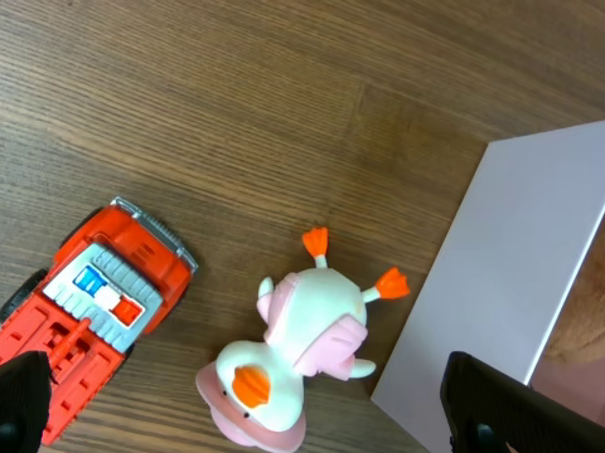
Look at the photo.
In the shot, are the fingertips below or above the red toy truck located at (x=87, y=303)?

below

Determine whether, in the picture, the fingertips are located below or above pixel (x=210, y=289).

below

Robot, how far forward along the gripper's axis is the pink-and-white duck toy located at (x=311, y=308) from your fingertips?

9.8 centimetres

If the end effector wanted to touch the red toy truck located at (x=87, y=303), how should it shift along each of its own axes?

6.2 centimetres to the left, 2.5 centimetres down and 5.9 centimetres forward

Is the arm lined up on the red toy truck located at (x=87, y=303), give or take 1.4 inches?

no

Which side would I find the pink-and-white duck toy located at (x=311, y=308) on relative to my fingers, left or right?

right

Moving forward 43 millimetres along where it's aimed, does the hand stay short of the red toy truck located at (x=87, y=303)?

yes

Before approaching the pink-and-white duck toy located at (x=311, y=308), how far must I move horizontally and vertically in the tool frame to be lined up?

3.3 centimetres to the right and 5.7 centimetres down

